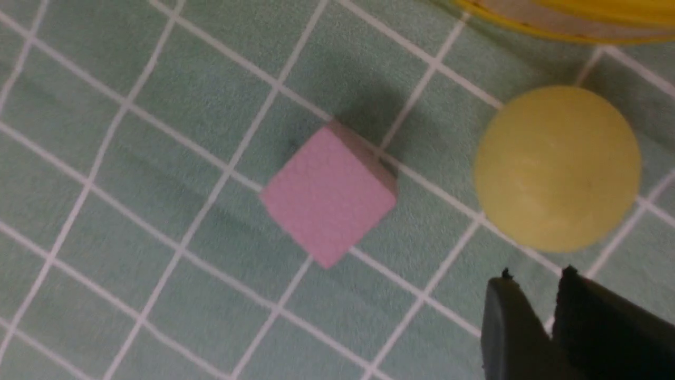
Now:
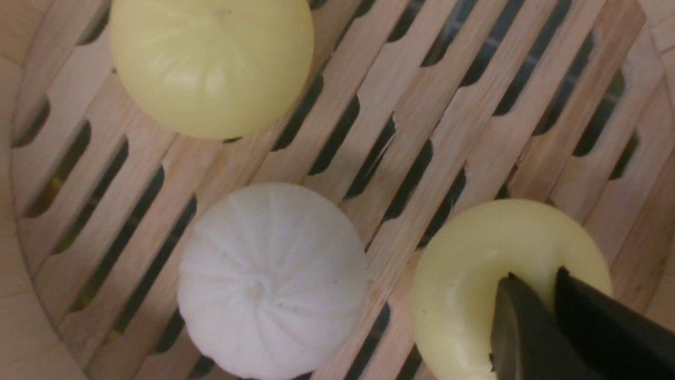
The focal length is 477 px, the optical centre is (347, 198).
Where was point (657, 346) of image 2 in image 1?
on the gripper
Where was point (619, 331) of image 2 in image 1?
on the gripper
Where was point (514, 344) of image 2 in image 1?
on the gripper
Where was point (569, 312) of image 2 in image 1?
on the gripper
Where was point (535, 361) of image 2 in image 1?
on the gripper
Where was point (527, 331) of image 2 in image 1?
on the gripper
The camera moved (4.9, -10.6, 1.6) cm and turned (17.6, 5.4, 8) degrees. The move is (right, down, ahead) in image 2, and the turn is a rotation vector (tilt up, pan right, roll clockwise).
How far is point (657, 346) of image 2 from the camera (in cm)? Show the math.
In image 1: it moves with the camera, so can't triangulate
Estimated depth ≈ 8.8 cm
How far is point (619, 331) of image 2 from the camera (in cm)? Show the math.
In image 1: it moves with the camera, so can't triangulate
Estimated depth ≈ 9.7 cm
